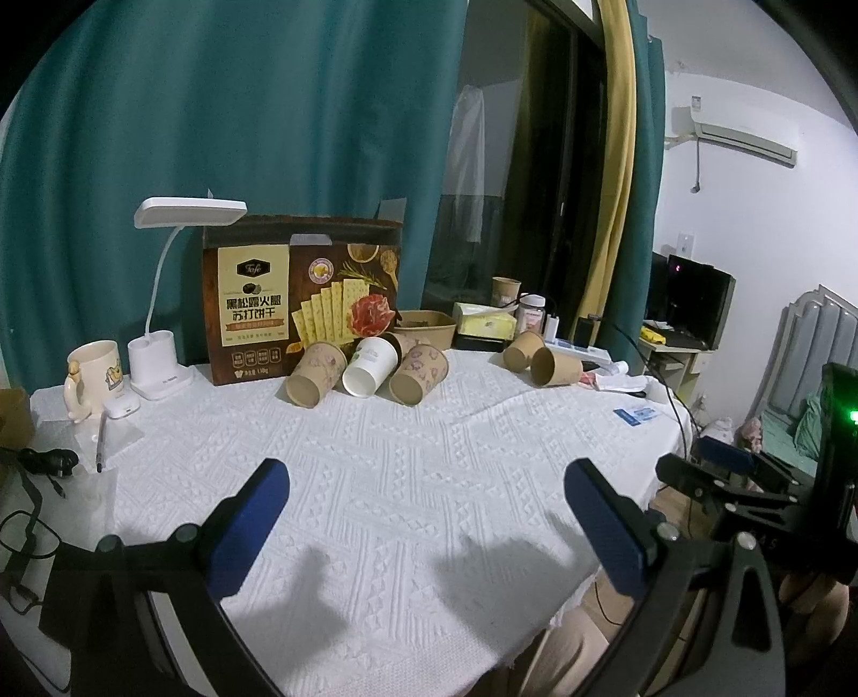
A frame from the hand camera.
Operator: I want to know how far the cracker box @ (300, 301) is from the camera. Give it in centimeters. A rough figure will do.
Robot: 48 centimeters.
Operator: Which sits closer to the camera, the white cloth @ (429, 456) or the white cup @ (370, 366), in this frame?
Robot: The white cloth.
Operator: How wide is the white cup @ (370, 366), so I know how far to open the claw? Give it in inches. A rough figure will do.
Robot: 2 inches.
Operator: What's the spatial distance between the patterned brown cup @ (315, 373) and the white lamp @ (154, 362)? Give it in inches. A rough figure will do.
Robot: 11 inches.
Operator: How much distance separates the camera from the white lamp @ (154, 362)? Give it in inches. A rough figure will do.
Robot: 15 inches.
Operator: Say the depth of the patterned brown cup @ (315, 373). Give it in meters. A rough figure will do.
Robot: 0.43 meters.
